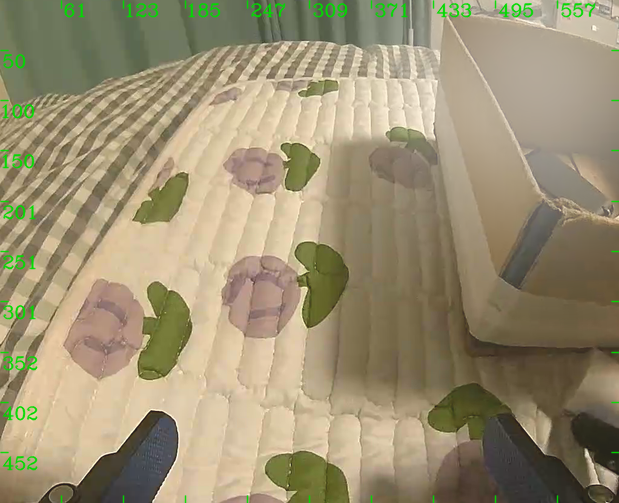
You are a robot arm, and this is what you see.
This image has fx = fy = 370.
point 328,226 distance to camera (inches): 8.5
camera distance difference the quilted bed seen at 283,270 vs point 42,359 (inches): 3.3
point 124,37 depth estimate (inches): 36.8
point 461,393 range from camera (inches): 6.2
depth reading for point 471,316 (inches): 6.1
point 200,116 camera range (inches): 11.3
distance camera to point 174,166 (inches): 9.2
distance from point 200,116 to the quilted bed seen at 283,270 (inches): 6.8
